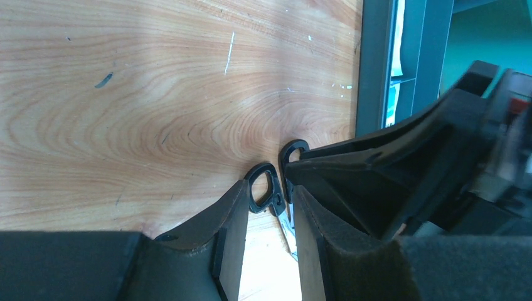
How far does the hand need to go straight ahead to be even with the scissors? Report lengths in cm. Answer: 2.0 cm
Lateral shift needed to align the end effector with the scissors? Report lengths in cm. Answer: right by 0.3 cm
